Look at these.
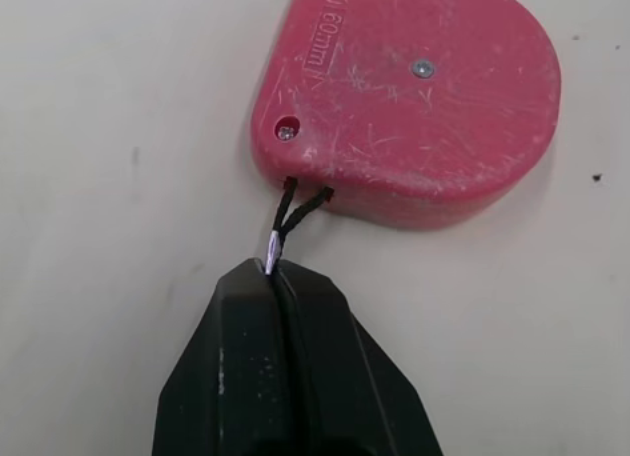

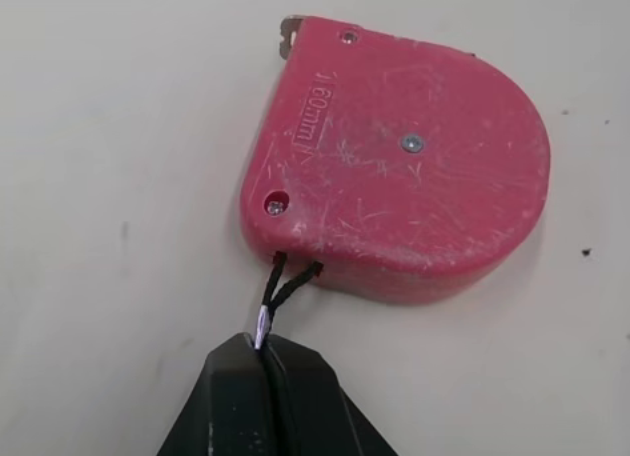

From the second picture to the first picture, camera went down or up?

Down.

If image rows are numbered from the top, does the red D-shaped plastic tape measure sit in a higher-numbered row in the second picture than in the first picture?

Yes.

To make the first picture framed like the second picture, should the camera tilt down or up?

Up.

